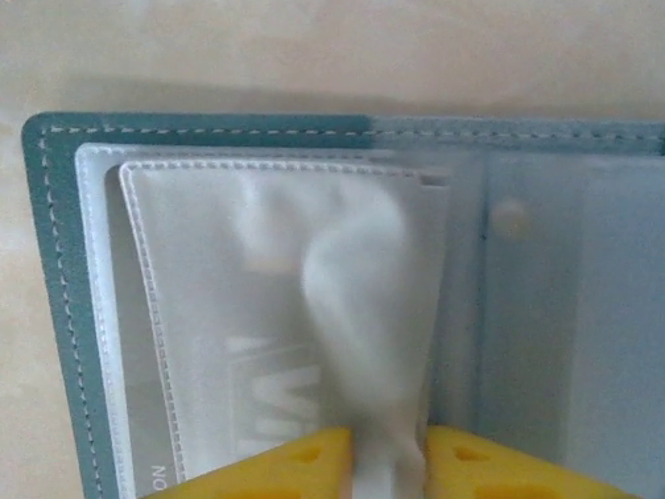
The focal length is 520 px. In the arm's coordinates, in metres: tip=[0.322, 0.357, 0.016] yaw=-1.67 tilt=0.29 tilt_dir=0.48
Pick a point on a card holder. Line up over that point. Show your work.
Card holder: at (74, 291)
Spot straight below the gripper: (389, 452)
Gap right in the image ≈ -0.058 m
Gap up in the image ≈ 0.027 m
Image right, in the arm's axes = (cos(yaw), sin(yaw)) = (cos(-1.67), sin(-1.67)) = (-0.099, -0.995)
Image up, in the arm's axes = (-sin(yaw), cos(yaw)) = (0.995, -0.099)
Move = gap right × image right + gap up × image up = -0.058 × (-0.099, -0.995) + 0.027 × (0.995, -0.099) = (0.033, 0.055) m
Target = tip + move = (0.322, 0.357) + (0.033, 0.055) = (0.355, 0.412) m
Length of the move = √(0.033² + 0.055²) = 0.064 m
Already lined up (within 0.02 m)? 0.064 ≥ 0.02, so no
